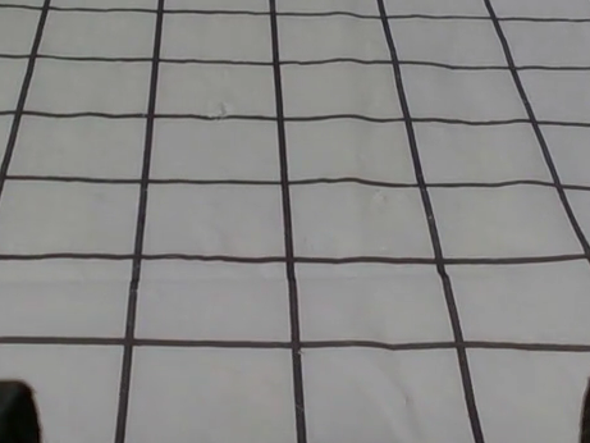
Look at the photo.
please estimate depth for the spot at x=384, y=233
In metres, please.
Roughly 0.379 m.
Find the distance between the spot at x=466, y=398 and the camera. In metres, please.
About 0.325 m.
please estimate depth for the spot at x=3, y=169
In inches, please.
Looks like 15.5 in.
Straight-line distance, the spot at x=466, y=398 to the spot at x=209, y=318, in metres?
Somewhere around 0.078 m.
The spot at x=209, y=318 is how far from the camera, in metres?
The depth is 0.343 m.
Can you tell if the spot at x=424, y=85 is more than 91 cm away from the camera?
No.
